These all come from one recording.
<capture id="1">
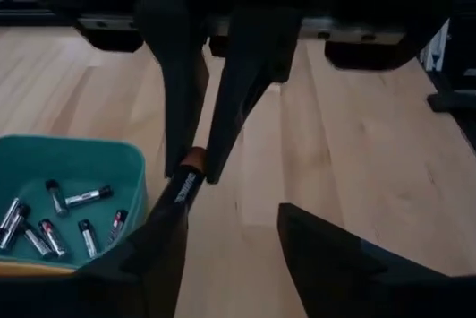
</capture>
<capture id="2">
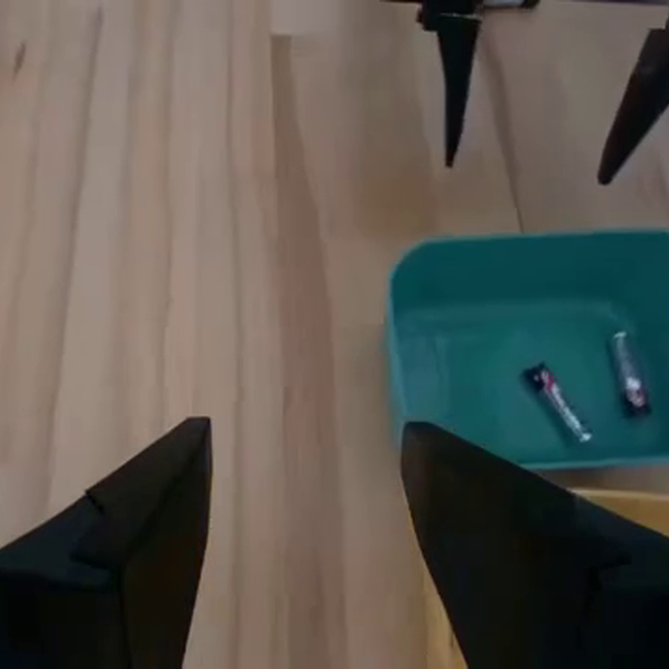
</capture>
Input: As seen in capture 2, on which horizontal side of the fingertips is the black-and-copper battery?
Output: Right
